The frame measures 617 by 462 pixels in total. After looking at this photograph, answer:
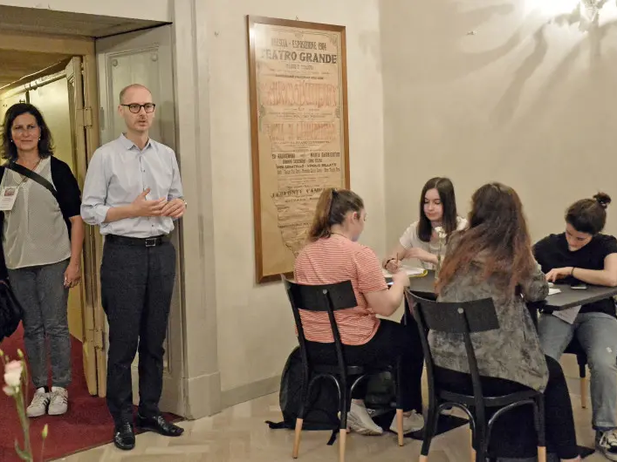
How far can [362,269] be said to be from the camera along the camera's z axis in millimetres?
3399

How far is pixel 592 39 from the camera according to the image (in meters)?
4.19

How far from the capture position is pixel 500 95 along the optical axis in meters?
4.64

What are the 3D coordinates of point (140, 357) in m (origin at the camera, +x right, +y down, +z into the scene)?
(-0.84, 0.64, 3.92)

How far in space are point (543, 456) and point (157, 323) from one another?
6.26 ft

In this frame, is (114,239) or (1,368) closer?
(114,239)

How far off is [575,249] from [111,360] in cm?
228

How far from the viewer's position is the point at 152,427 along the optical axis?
393 cm

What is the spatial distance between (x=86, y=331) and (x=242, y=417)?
105 cm

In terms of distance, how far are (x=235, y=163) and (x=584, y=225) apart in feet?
6.31

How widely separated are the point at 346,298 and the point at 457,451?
96 centimetres

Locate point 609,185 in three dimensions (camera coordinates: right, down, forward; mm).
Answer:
(1610, -245, 4190)

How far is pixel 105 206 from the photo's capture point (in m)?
3.70

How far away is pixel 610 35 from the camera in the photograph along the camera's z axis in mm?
4120

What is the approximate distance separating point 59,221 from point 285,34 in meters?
1.71

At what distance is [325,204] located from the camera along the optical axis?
3512mm

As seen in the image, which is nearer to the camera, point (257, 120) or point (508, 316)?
point (508, 316)

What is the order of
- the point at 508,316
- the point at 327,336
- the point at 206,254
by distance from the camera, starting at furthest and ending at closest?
the point at 206,254 > the point at 327,336 > the point at 508,316

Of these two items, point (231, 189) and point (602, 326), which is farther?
point (231, 189)

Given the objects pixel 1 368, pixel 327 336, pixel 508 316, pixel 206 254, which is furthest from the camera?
pixel 1 368

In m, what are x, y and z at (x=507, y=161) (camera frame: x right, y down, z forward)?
(1.18, -0.41, 4.64)

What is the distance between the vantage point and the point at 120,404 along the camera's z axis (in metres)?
3.76

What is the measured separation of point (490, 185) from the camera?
290 cm
